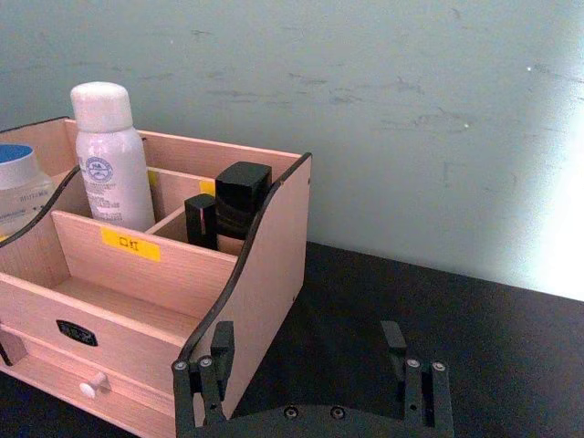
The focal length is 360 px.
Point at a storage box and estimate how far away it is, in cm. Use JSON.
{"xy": [137, 300], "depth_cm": 27.0}
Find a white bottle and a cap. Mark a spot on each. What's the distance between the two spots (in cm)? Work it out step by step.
White bottle: pixel (110, 150), depth ≈ 24.2 cm
Cap: pixel (102, 109), depth ≈ 23.2 cm
Difference across the image ≈ 2.4 cm
Depth difference = 24.2 - 23.2 = 1.0 cm
Total distance = sqrt(difference across the image^2 + depth difference^2) = sqrt(2.4^2 + 1.0^2) = 2.6 cm
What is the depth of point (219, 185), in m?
0.224
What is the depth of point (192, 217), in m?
0.249
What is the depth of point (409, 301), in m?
0.345
